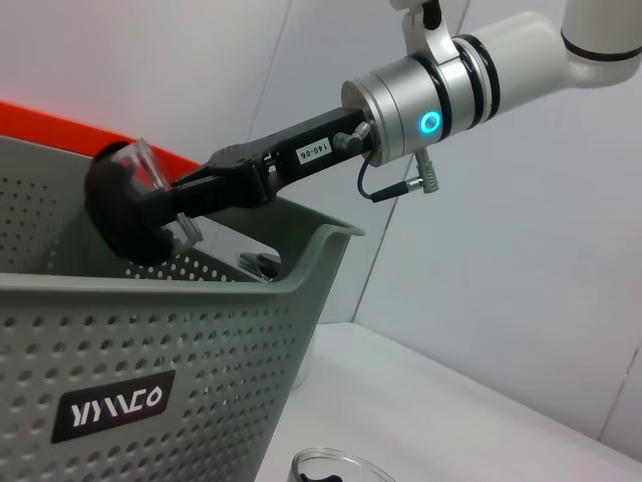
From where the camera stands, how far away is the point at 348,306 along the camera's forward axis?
978 mm

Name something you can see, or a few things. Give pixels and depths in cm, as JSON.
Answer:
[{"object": "white sticker", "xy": [317, 150], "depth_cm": 39.4}]

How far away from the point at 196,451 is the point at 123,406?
72 mm

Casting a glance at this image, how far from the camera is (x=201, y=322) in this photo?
28.1 centimetres

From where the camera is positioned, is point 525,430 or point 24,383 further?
point 525,430

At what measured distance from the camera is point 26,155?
0.45 m

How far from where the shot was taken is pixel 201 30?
0.56 m

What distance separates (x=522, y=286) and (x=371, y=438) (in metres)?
0.41

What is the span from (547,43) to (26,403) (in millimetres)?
369

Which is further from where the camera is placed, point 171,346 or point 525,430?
point 525,430

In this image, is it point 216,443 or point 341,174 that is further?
point 341,174

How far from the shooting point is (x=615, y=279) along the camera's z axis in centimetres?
83.1

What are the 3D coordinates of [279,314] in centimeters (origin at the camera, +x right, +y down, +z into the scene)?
(-1.9, 3.8, 33.7)

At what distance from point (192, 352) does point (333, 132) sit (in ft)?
0.58

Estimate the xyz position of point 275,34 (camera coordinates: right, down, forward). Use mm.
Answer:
(-41, -219, 636)

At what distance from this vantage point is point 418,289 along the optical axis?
956 mm

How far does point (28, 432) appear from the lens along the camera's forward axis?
0.738 ft

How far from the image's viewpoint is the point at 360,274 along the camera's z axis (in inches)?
38.30
